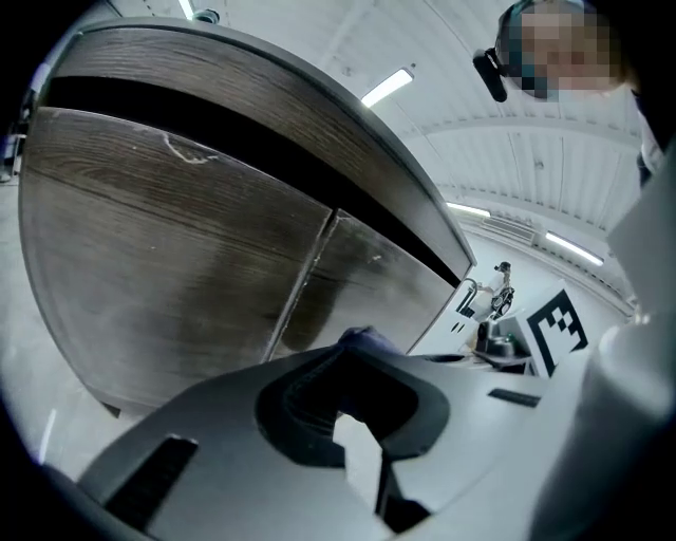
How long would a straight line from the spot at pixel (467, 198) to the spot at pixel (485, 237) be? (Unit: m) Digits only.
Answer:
1.367
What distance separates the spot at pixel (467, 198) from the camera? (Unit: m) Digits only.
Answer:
2.930
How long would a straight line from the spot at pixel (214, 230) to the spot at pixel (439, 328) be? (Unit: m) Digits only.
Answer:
1.390
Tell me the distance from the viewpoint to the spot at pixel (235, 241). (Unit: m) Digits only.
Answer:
0.114
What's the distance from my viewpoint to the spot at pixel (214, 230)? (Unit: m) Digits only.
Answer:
0.103
